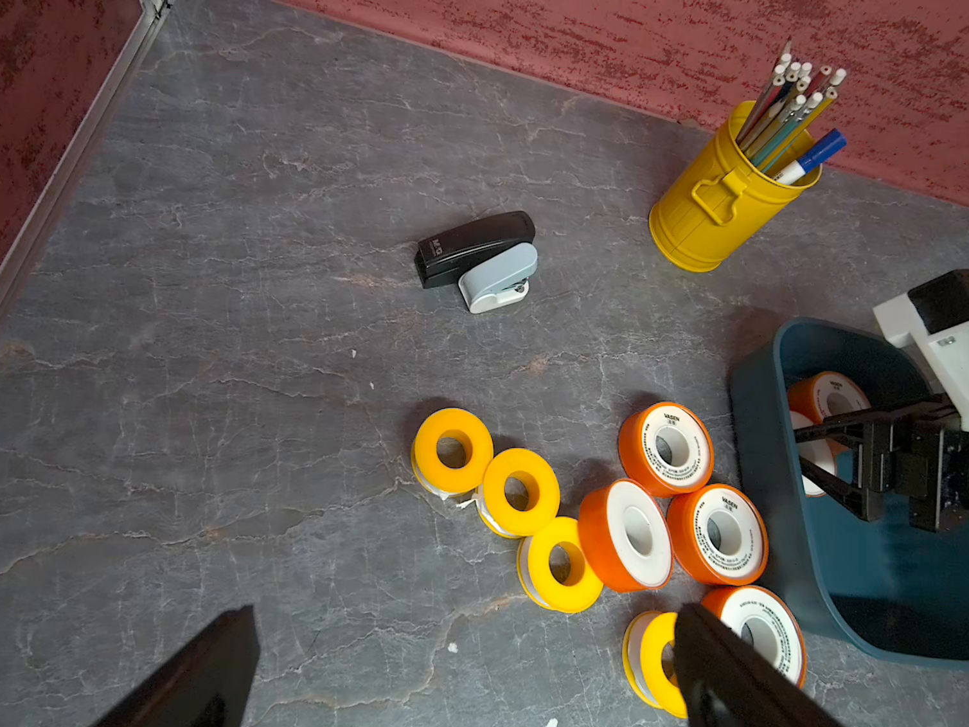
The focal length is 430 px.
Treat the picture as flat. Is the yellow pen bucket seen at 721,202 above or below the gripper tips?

The yellow pen bucket seen at 721,202 appears above the gripper tips in the picture.

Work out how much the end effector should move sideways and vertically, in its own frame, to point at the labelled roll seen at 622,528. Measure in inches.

The in-plane displacement from the gripper axis to the labelled roll seen at 622,528 amounts to 4 in right and 5 in down.

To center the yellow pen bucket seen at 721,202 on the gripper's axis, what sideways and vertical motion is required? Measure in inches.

The alignment correction needed for the yellow pen bucket seen at 721,202 in the tool frame is 9 in right and 2 in up.

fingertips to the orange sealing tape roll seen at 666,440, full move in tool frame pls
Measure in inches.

In the gripper frame, the offset from the fingertips to the orange sealing tape roll seen at 666,440 is 7 in right, 5 in down and 10 in forward.

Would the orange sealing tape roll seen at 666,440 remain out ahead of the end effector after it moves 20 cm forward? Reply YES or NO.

YES.

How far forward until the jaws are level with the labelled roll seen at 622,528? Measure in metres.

About 0.16 m along the axis.

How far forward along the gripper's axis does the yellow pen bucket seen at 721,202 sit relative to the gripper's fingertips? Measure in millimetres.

349 mm or so.

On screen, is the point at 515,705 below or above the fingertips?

In the shot, the point at 515,705 is below the fingertips.

